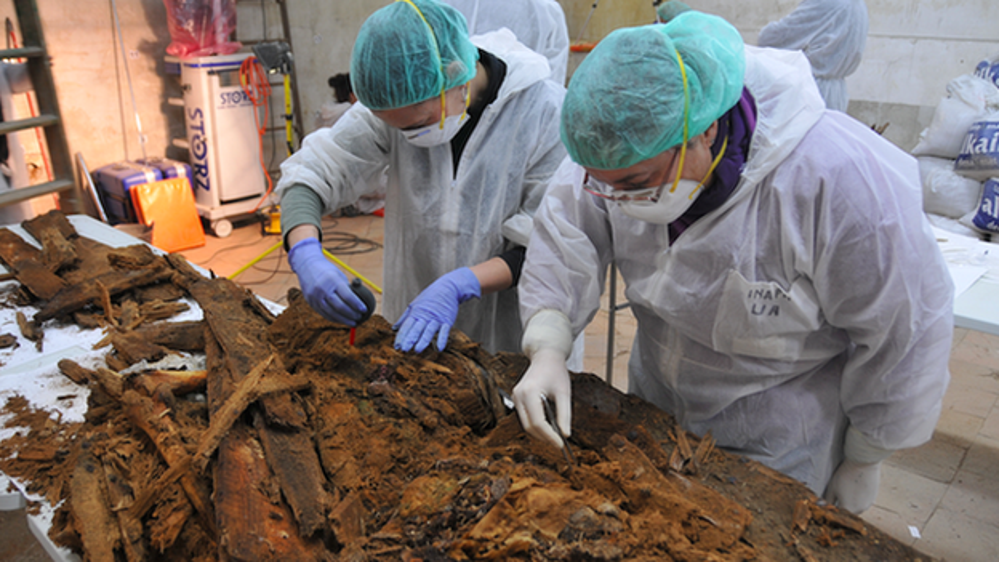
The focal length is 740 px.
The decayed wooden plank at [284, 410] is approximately 4 inches in width.
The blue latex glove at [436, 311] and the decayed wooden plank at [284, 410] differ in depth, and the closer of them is the decayed wooden plank.
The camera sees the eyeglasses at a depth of 40 inches.
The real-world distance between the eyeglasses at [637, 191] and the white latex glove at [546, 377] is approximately 12 inches.
